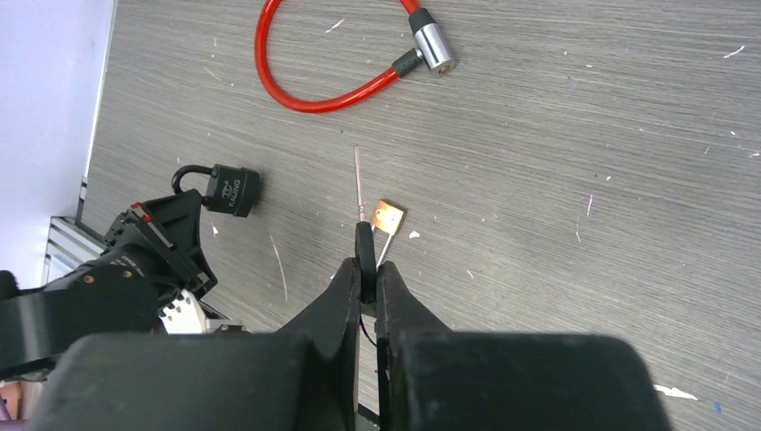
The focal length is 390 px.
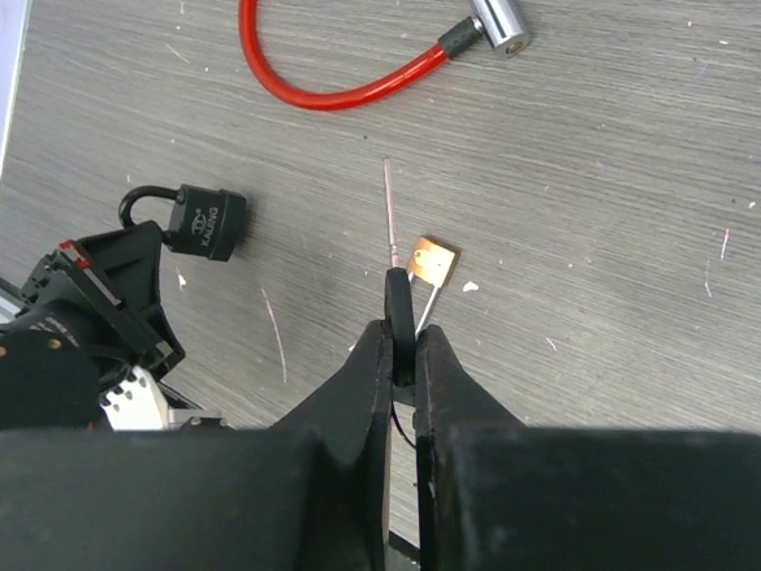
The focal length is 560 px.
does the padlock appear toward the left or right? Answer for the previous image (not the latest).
left

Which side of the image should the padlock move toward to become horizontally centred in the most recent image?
right

